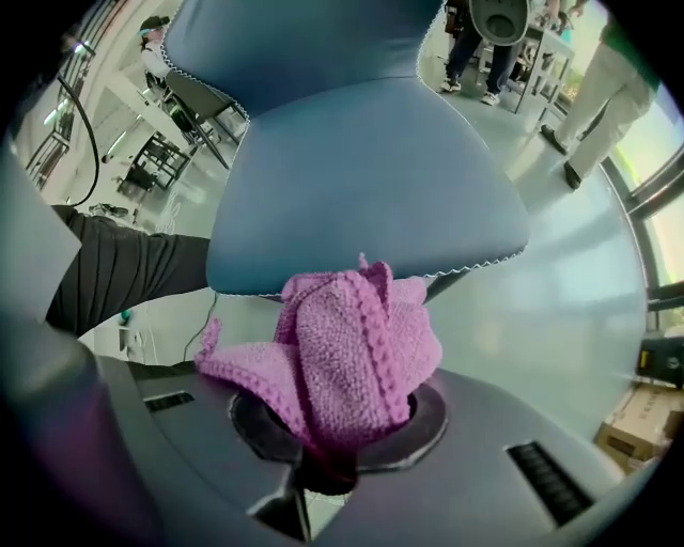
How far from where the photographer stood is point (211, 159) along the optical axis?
4.099 feet

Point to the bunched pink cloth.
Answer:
(358,347)

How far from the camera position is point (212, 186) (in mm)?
1032

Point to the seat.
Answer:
[363, 183]

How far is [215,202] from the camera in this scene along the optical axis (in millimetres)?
937
